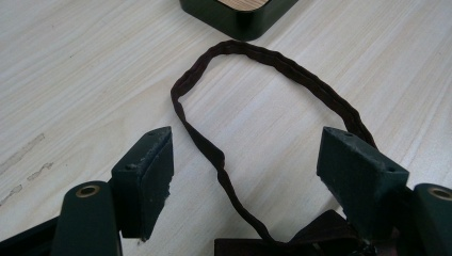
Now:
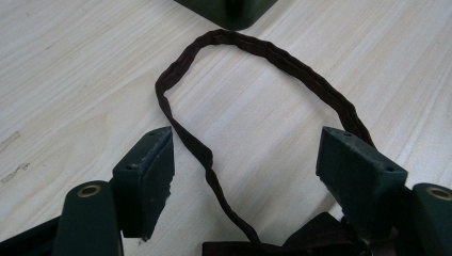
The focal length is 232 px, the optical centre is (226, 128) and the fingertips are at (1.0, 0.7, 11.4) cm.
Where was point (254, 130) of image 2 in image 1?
[263, 134]
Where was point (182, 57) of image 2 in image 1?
[196, 65]
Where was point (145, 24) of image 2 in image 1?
[160, 34]
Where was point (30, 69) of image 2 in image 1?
[54, 76]
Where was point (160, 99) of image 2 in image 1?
[175, 104]
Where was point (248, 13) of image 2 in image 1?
[258, 25]
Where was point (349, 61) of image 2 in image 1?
[353, 70]
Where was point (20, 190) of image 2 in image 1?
[45, 187]
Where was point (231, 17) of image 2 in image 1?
[242, 29]
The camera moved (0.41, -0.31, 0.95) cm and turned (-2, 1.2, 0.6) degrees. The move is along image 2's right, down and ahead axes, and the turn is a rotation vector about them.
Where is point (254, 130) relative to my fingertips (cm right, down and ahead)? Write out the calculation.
Match in image 1: (263, 134)
Lens distortion: small
Corrected for the turn = (263, 134) rotated by (2, -1.2, -0.6) degrees = (258, 126)
Disparity in x = 258 - 254 = 4 px, too small to triangulate
Estimated depth ≈ 15.4 cm
Right of the camera = (x - centre x) × depth / focal length = (254 - 226) × 15.4 / 232 = 1.9 cm
Down from the camera = (y - centre y) × depth / focal length = (130 - 128) × 15.4 / 232 = 0.1 cm
Offset = (right, down, depth) - fingertips = (1.9, 0.1, 15.4) - (1.0, 0.7, 11.4) = (0.9, -0.6, 4.0) cm
Would the fingertips close on that exact spot? no
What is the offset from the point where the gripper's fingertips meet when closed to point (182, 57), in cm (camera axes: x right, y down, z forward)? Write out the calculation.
Match in image 1: (196, 65)
Lens distortion: small
Corrected for the turn = (196, 65) rotated by (2, -1.2, -0.6) degrees = (190, 56)
Disparity in x = 190 - 182 = 8 px, too small to triangulate
Estimated depth ≈ 17.2 cm
Right of the camera = (x - centre x) × depth / focal length = (182 - 226) × 17.2 / 232 = -3.3 cm
Down from the camera = (y - centre y) × depth / focal length = (57 - 128) × 17.2 / 232 = -5.3 cm
Offset = (right, down, depth) - fingertips = (-3.3, -5.3, 17.2) - (1.0, 0.7, 11.4) = (-4.3, -6.0, 5.8) cm
Would the fingertips close on that exact spot? no
